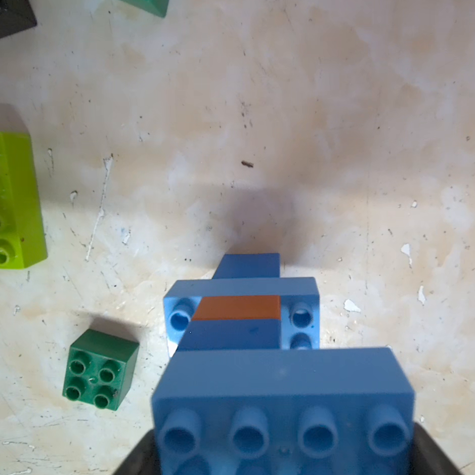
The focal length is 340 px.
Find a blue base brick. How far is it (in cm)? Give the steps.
Location: (282, 426)
Edge pixels: (156, 433), (411, 429)
Size in the image = √((411 - 156)² + (433 - 429)²) = 255 px
True size ≈ 6.0 cm
Distance = focal length × true size / size in the image = 340 × 6.0 / 255 = 8.0 cm
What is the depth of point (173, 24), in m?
0.17
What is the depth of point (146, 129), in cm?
17.7
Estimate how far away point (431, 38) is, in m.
0.17
